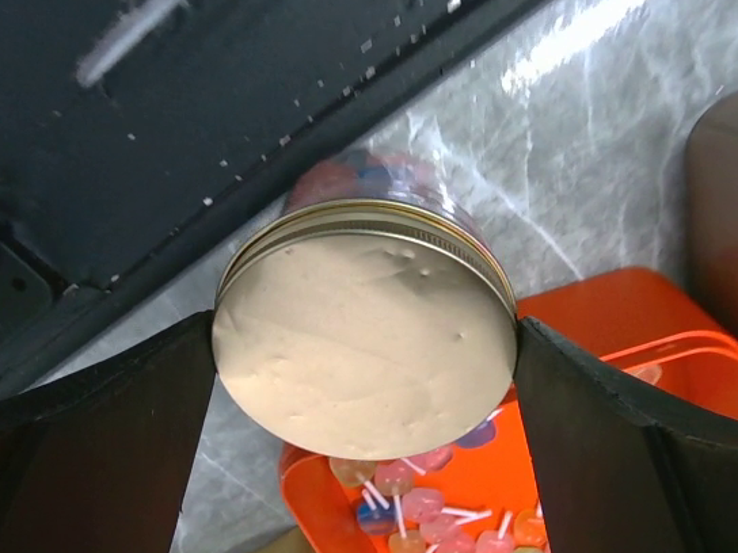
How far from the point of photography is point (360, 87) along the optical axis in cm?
20.0

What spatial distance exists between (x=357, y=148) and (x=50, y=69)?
11.6cm

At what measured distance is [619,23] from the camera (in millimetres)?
188

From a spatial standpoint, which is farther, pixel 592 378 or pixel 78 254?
pixel 78 254

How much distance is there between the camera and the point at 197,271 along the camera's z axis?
0.775 ft

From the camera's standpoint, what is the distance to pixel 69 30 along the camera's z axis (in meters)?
0.188

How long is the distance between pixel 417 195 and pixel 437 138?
7.3 cm

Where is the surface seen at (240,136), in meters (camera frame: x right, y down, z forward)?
(-0.050, -0.055, 0.207)

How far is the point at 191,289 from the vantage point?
0.788ft

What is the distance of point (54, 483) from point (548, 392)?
0.092 metres

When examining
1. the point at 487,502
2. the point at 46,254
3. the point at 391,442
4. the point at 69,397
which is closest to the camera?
the point at 69,397

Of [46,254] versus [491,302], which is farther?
[46,254]

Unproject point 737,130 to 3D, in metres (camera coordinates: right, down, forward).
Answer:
(0.130, -0.051, 0.182)

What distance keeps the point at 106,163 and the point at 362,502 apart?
20.9 cm

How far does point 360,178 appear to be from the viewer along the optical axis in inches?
6.21

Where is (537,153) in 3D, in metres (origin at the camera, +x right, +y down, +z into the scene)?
(0.068, -0.049, 0.210)

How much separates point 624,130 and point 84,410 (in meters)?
0.205

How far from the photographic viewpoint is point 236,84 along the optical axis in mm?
198

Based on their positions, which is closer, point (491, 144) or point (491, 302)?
point (491, 302)

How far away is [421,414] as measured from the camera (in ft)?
0.464

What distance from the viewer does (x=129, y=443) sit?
100 mm

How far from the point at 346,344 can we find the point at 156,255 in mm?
136

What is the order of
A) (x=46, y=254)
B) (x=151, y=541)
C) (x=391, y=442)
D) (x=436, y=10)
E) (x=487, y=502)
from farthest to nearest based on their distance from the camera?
(x=487, y=502) → (x=46, y=254) → (x=436, y=10) → (x=391, y=442) → (x=151, y=541)
